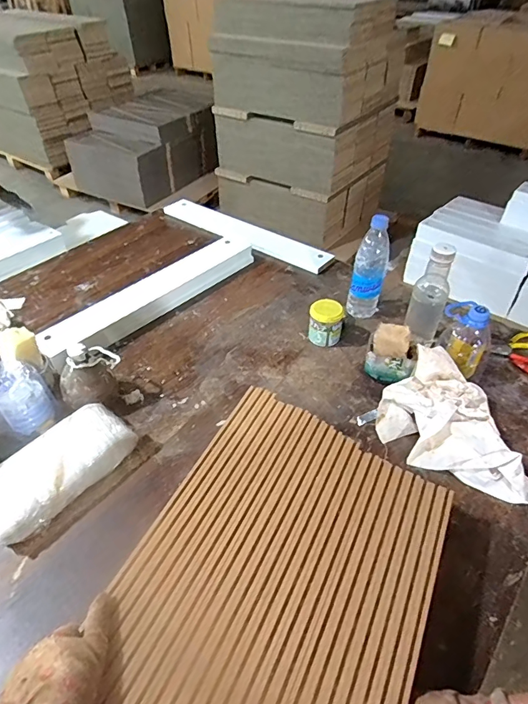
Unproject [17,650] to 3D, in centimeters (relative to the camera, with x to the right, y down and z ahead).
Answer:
(-29.1, 35.2, 47.9)

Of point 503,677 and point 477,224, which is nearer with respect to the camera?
point 503,677

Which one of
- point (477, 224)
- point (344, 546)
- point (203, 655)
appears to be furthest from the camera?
point (477, 224)

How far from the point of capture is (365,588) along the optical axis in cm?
46.2

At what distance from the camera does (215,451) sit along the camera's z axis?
60.2cm

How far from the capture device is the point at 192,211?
127.5cm

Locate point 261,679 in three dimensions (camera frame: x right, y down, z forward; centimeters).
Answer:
(-0.3, 33.1, 40.6)

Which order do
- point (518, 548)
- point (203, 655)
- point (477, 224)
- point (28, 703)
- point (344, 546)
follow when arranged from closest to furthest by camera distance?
point (28, 703) → point (203, 655) → point (344, 546) → point (518, 548) → point (477, 224)

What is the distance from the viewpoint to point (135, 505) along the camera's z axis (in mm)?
614

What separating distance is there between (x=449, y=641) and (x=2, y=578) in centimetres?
57.1

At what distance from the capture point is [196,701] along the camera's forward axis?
392mm

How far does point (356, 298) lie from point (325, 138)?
1412 millimetres

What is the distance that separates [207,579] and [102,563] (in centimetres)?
16.5

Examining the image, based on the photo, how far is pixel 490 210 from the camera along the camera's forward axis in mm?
1973

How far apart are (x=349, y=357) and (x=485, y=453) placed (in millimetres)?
302

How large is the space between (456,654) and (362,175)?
2.28 meters

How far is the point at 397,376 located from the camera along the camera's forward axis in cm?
75.7

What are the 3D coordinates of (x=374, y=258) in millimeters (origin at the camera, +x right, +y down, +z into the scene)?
(216, -179, 863)

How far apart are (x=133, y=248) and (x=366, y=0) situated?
1.52 m

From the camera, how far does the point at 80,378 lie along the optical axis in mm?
703

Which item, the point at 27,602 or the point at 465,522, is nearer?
the point at 27,602

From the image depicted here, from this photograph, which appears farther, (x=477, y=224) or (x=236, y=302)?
(x=477, y=224)

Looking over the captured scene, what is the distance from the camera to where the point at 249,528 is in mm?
522
